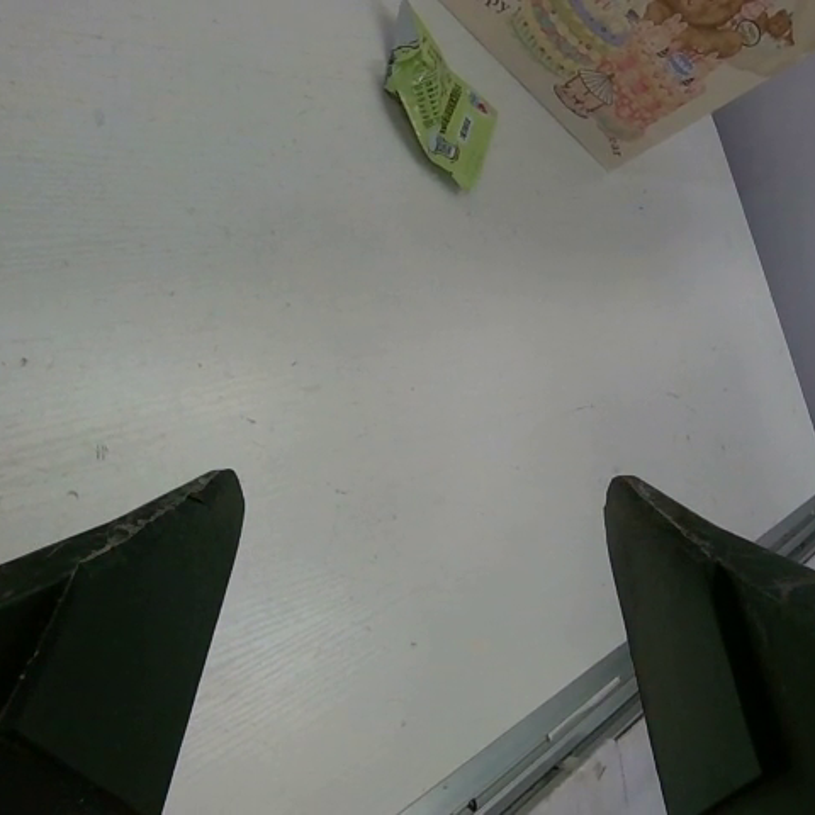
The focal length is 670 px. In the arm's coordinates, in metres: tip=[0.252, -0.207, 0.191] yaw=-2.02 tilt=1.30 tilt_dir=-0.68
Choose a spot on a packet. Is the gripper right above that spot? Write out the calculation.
Packet: pixel (450, 118)
Going straight down, the gripper lands at: (171, 556)
Gap right in the image ~ 0.133 m
Gap up in the image ~ 0.291 m
Image right, in the arm's axes = (cos(yaw), sin(yaw)) = (cos(-2.02), sin(-2.02)) = (-0.434, -0.901)
Image up, in the arm's axes = (-sin(yaw), cos(yaw)) = (0.901, -0.434)
Move = gap right * image right + gap up * image up = 0.133 * (-0.434, -0.901) + 0.291 * (0.901, -0.434) = (0.204, -0.246) m
Target = tip + move = (0.252, -0.207) + (0.204, -0.246) = (0.456, -0.453) m
Distance to move = sqrt(0.204**2 + (-0.246)**2) = 0.320 m
Lined up (within 0.02 m)? 0.320 >= 0.02, so no
